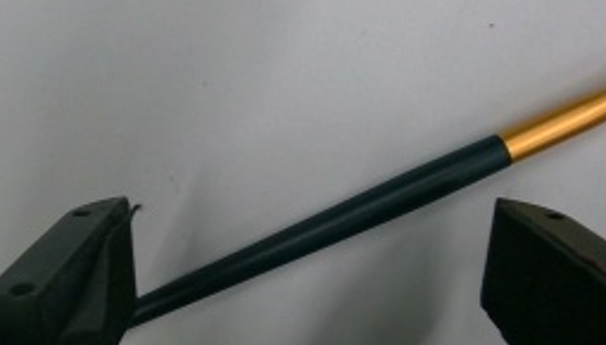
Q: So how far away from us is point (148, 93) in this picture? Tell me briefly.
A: It's 0.111 m away.
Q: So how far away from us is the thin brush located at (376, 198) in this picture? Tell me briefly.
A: It's 0.113 m away.
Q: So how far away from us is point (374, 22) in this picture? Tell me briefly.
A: It's 0.112 m away.
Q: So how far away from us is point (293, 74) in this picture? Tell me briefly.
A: It's 0.112 m away.
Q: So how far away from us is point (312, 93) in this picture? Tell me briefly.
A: It's 0.113 m away.
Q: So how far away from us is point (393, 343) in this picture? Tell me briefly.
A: It's 0.120 m away.
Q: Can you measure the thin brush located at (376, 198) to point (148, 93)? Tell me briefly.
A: That's roughly 0.054 m.
